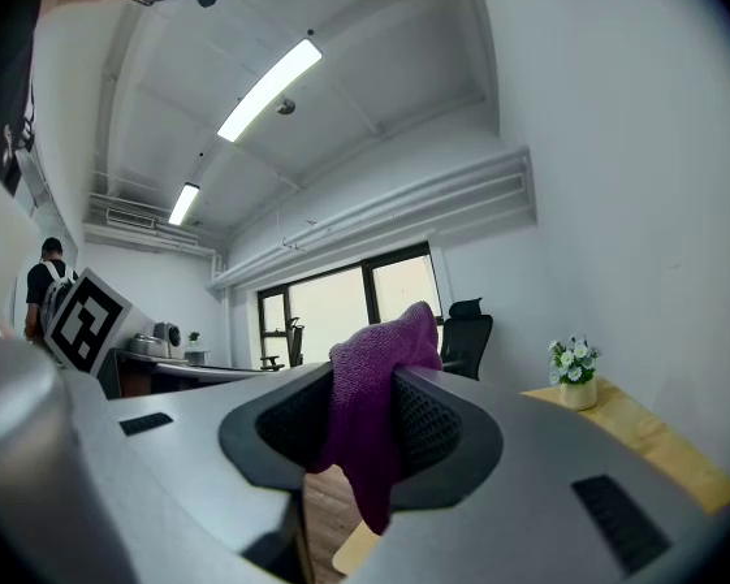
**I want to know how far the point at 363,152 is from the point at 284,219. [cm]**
159.5 cm

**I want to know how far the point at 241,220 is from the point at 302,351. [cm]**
293.6 cm

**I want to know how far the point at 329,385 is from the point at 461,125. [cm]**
262.9 cm

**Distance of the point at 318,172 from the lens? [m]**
2.578 m

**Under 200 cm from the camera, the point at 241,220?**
no

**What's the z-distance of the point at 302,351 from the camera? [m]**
3.170 m

